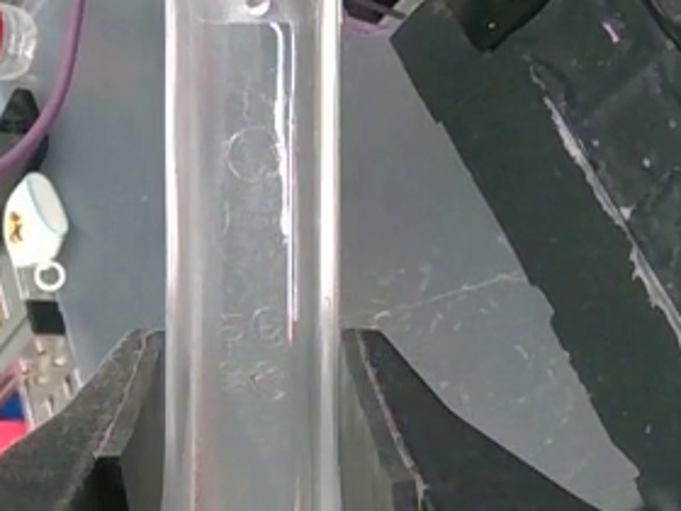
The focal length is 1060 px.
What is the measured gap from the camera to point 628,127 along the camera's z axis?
0.486 m

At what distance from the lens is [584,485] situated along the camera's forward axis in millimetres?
485

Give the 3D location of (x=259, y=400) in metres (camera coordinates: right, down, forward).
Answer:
(-0.011, 0.019, 0.137)

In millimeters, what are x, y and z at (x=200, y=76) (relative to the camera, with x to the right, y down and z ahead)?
(-19, -24, 139)

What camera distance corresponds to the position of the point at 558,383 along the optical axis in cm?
50.0

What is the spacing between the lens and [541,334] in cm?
50.7

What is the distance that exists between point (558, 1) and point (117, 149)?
1.282 ft

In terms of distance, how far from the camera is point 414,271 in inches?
22.30

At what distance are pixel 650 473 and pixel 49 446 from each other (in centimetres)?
40.7

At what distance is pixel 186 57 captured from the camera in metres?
0.140

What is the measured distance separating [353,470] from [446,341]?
0.440 m

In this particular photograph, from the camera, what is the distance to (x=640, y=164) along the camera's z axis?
0.479 metres

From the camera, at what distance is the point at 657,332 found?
466 mm

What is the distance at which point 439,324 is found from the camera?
55.3cm

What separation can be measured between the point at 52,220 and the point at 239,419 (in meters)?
0.728

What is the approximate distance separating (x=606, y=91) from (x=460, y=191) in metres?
0.092

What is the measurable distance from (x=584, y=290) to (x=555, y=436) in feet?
0.226

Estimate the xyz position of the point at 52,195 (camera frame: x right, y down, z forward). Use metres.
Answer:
(-0.234, -0.048, 0.841)

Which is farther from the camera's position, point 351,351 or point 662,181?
point 662,181
